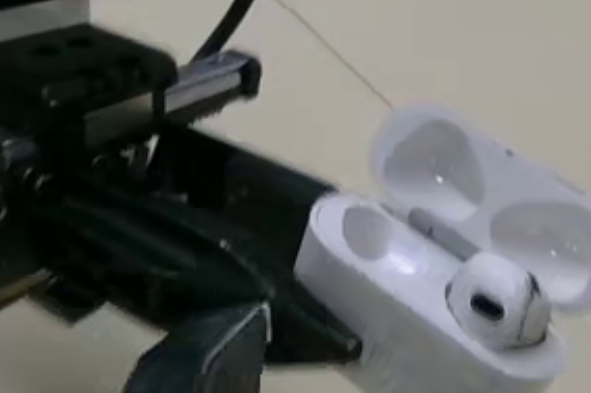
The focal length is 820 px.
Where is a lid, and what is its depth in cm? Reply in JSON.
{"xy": [460, 184], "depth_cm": 14.4}
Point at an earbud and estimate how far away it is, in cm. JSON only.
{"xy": [498, 302], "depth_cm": 12.2}
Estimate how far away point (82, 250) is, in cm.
15.4
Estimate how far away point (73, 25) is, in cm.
17.8
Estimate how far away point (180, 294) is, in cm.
14.4
